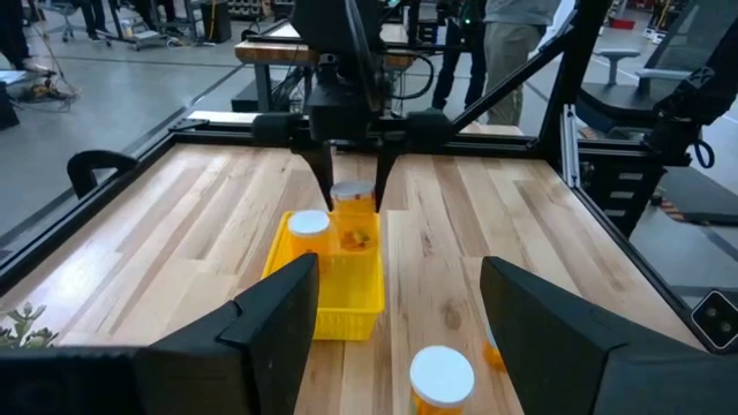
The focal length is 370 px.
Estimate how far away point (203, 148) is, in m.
0.711
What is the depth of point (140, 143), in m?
2.713
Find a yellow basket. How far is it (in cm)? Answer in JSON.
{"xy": [352, 278], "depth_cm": 43.1}
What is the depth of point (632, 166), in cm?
72.7
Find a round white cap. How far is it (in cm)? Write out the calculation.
Location: (442, 372)
Endpoints: (411, 376), (473, 376)
Apparent size = 473 - 411 = 62 px
Physical size ≈ 4.4 cm
Depth = focal length * physical size / apparent size = 370 * 4.4 / 62 = 26.3 cm
